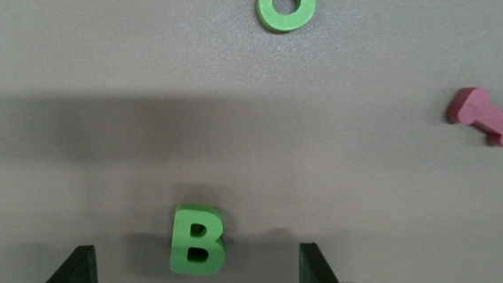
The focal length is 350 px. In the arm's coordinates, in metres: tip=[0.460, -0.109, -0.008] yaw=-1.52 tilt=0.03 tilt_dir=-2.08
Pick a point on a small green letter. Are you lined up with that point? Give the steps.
Small green letter: pixel (198, 252)
Where the gripper would land: (198, 250)
Error right in the picture ≈ 0.000 m
Error up in the picture ≈ 0.001 m
Picture right, in the arm's axes = (cos(yaw), sin(yaw)) = (cos(-1.52), sin(-1.52)) = (0.051, -0.999)
Picture up, in the arm's axes = (-sin(yaw), cos(yaw)) = (0.999, 0.051)
Move = error right * picture right + error up * picture up = 0.000 * (0.051, -0.999) + 0.001 * (0.999, 0.051) = (0.001, 0.000) m
New position = tip + move = (0.460, -0.109) + (0.001, 0.000) = (0.461, -0.109) m
Distance to move = sqrt(0.001^2 + 0.000^2) = 0.001 m
Lined up (within 0.02 m)? 0.001 < 0.02, so yes
